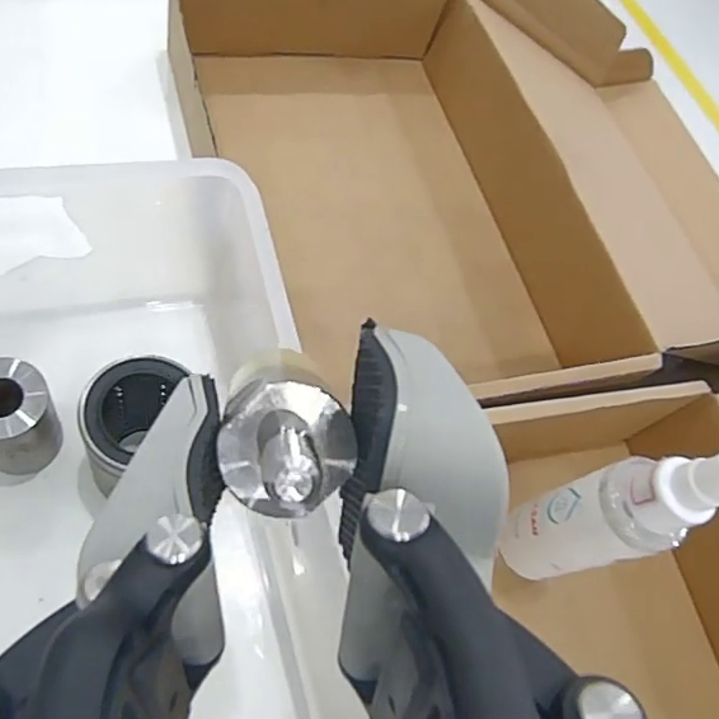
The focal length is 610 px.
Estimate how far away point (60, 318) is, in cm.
33.0
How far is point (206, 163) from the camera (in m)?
0.27
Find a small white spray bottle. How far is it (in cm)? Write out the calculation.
Position in the image: (621, 507)
Edge pixels: (619, 461), (641, 558)
Size in pixels = √((641 − 619)² + (558 − 461)²) = 99 px
Actual size ≈ 4.1 cm
Distance = focal length × actual size ÷ size in pixels = 610 × 4.1 ÷ 99 = 25.3 cm
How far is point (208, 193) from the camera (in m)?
0.28
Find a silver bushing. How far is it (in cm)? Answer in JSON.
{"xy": [4, 412], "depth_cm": 27.0}
